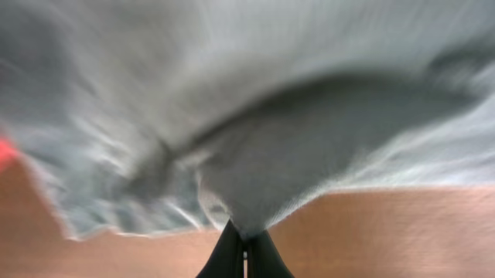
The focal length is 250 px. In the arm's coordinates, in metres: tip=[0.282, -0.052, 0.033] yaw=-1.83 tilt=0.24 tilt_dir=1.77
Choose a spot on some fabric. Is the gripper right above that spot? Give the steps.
Fabric: at (198, 111)
Spot straight below the gripper: (261, 171)
Offset right in the image: about -0.034 m
Offset up in the image: about 0.025 m
Image right, in the arm's axes = (cos(yaw), sin(yaw)) = (cos(-1.83), sin(-1.83)) = (-0.256, -0.967)
Image up, in the arm's axes = (-sin(yaw), cos(yaw)) = (0.967, -0.256)
Move = offset right * image right + offset up * image up = -0.034 * (-0.256, -0.967) + 0.025 * (0.967, -0.256) = (0.033, 0.026) m
Target = tip + move = (0.282, -0.052) + (0.033, 0.026) = (0.315, -0.026) m
Length of the move = sqrt(0.033^2 + 0.026^2) = 0.042 m
Lined up (within 0.02 m)? 0.042 >= 0.02, so no
